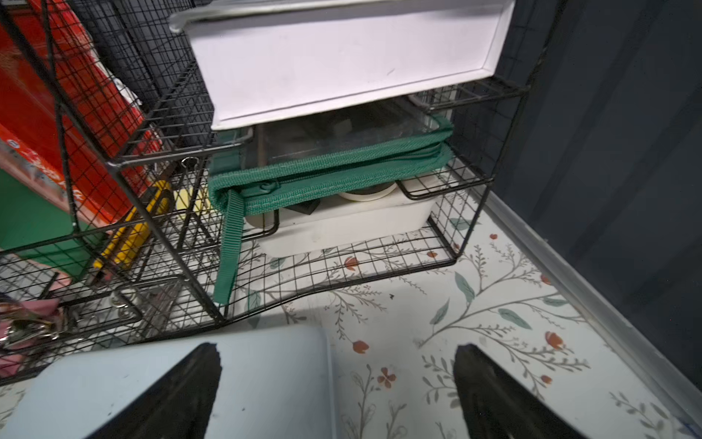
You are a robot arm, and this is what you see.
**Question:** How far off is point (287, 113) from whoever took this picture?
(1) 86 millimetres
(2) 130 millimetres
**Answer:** (2) 130 millimetres

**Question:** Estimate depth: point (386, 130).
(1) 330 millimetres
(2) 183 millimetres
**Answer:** (2) 183 millimetres

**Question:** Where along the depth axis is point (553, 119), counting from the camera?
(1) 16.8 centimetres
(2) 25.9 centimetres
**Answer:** (2) 25.9 centimetres

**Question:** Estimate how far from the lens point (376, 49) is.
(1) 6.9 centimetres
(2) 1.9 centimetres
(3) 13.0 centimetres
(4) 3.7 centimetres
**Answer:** (3) 13.0 centimetres

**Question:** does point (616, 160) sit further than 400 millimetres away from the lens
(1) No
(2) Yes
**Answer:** (1) No

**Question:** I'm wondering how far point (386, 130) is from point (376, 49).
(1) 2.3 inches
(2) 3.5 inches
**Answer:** (1) 2.3 inches

